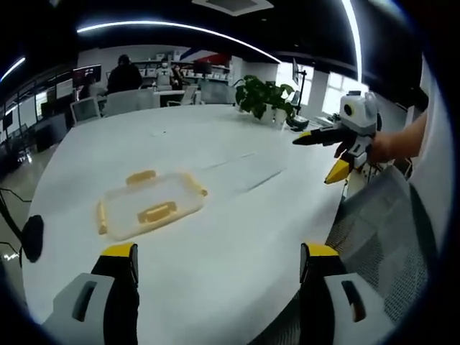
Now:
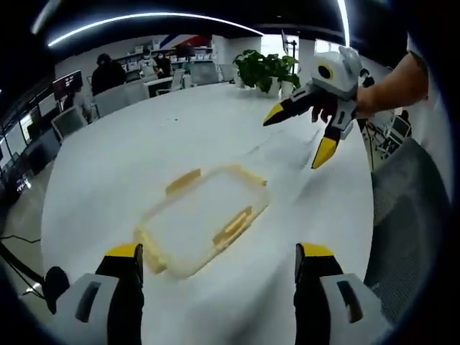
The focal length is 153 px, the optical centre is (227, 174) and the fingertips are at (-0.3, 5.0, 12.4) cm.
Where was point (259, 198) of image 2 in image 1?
[193, 202]
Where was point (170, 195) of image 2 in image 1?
[130, 185]
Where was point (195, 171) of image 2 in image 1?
[150, 172]
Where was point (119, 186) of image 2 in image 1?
[101, 173]
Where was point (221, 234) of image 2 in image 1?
[143, 215]
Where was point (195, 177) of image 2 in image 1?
[151, 177]
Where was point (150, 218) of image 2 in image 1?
[112, 199]
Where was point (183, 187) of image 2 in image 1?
[140, 182]
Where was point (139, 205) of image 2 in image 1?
[107, 187]
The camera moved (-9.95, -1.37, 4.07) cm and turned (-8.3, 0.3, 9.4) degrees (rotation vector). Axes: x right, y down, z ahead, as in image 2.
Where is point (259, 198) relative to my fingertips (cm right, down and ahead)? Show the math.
Same point in image 1: (193, 202)
Lens distortion: small
With the camera's turn undone = (193, 202) rotated by (8.3, -0.3, -9.4) degrees = (196, 185)
Shift in x = 196 − 259 = -63 px
Pixels from centre = 196 − 227 = -31 px
Depth = (focal length × move right − pixels from centre × move ahead) / shift = (153 × (-9.95) − (-31) × 4.07) / (-63) = (-1522.35 − (-126.17)) / (-63) = -1396.18 / (-63) = 22.2 cm
Right of the camera = (x − centre x) × depth / focal length = (259 − 227) × 22.2 / 153 = 4.6 cm
Down from the camera = (y − centre y) × depth / focal length = (198 − 174) × 22.2 / 153 = 3.5 cm
Offset = (right, down, depth) − fingertips = (4.6, 3.5, 22.2) − (-0.3, 5.0, 12.4) = (4.9, -1.5, 9.8) cm
Between the fingers? no
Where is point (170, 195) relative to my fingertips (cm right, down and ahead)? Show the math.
Same point in image 1: (130, 185)
Lens distortion: too large to triangulate
Estimated depth ≈ 20.3 cm
Right of the camera ≈ -8.0 cm
Down from the camera ≈ 2.9 cm
Offset = (right, down, depth) − fingertips = (-8.0, 2.9, 20.3) − (-0.3, 5.0, 12.4) = (-7.7, -2.1, 7.9) cm
Between the fingers? no
